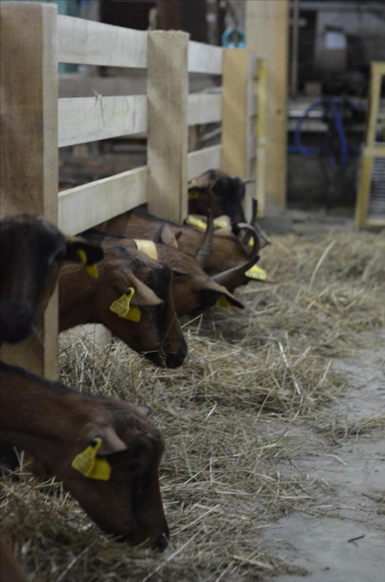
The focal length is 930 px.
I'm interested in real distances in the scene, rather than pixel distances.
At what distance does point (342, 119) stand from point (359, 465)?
1074 centimetres

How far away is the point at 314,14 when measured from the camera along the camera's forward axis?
1586 cm

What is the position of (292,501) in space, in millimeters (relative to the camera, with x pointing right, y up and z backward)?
(423, -892, -3939)

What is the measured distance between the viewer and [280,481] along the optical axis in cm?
412

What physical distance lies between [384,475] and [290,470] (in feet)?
1.46

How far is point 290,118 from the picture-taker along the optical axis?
14.7 m

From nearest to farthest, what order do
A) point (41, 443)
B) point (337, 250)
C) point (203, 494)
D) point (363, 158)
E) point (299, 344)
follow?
point (41, 443) → point (203, 494) → point (299, 344) → point (337, 250) → point (363, 158)

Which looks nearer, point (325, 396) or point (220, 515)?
point (220, 515)

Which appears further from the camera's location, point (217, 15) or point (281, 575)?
point (217, 15)

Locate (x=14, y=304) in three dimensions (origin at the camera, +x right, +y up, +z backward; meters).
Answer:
(-0.60, -0.04, -3.12)

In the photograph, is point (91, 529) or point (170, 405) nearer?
point (91, 529)

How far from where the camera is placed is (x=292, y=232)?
36.9 ft

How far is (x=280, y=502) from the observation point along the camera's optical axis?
12.8 ft

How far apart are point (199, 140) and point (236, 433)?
507 cm

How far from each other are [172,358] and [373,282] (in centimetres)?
406

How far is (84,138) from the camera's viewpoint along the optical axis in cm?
476

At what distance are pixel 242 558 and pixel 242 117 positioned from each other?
6.41m

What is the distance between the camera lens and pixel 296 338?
6629mm

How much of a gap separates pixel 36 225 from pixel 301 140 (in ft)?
39.6

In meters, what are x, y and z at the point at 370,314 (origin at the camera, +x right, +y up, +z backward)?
(1.43, -0.18, -7.44)

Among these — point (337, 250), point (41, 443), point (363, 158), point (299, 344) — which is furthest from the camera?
point (363, 158)

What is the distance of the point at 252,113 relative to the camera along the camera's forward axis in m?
10.1

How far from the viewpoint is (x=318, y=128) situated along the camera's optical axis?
47.3ft
